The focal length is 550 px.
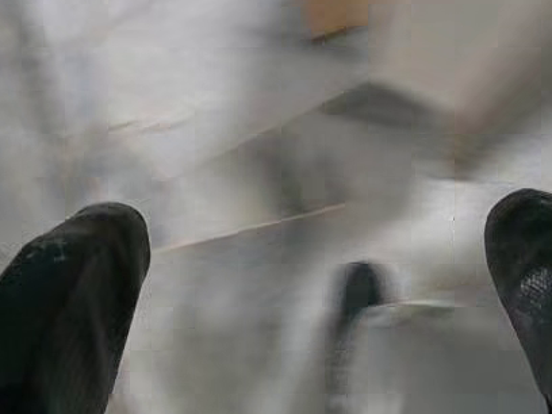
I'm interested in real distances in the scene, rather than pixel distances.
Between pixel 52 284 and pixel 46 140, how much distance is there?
756 millimetres

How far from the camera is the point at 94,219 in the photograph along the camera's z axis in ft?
0.286

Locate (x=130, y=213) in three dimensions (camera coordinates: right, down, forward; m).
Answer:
(-0.026, 0.001, 0.099)

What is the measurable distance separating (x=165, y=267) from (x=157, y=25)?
0.332m

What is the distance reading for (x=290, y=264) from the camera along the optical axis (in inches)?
26.65

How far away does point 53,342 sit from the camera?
6.4 cm

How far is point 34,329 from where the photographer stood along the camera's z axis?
0.063m

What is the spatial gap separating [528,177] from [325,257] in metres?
0.275

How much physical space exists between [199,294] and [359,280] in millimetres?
194

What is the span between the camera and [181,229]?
2.284ft

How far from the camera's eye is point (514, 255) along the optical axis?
3.57 inches

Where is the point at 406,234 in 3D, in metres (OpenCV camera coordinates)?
(0.157, 0.033, 0.669)

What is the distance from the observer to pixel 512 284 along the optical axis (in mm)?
92

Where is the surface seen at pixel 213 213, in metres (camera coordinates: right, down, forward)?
(-0.079, 0.007, 0.696)

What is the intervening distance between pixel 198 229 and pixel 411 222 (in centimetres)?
26.2

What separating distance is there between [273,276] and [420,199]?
0.201 metres

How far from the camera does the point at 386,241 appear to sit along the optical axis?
67.0cm

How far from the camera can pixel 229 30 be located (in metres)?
0.750
